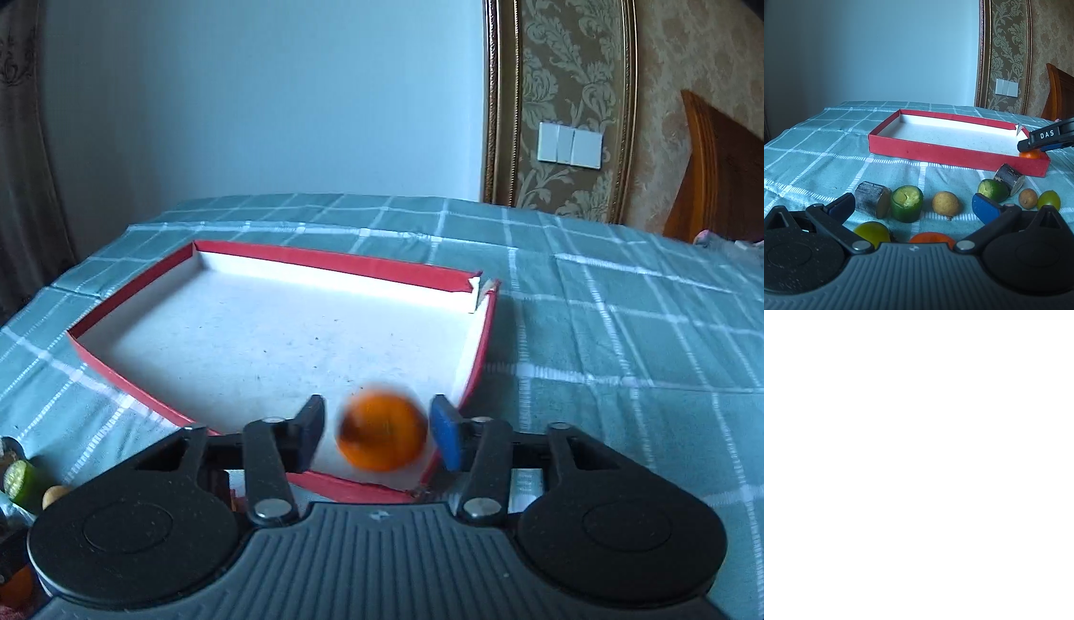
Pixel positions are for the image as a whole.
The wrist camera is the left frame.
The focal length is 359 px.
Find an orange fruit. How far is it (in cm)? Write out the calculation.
Pixel: (381, 430)
Edges: (340, 423), (426, 440)
Apparent span = √((426 − 340)² + (440 − 423)²) = 88 px
True span ≈ 4.1 cm
Distance = focal length × true span / apparent span = 359 × 4.1 / 88 = 16.7 cm
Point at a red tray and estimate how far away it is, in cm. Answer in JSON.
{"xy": [480, 344], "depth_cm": 21.5}
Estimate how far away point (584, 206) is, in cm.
74.5
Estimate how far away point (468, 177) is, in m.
0.787
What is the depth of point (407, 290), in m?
0.300
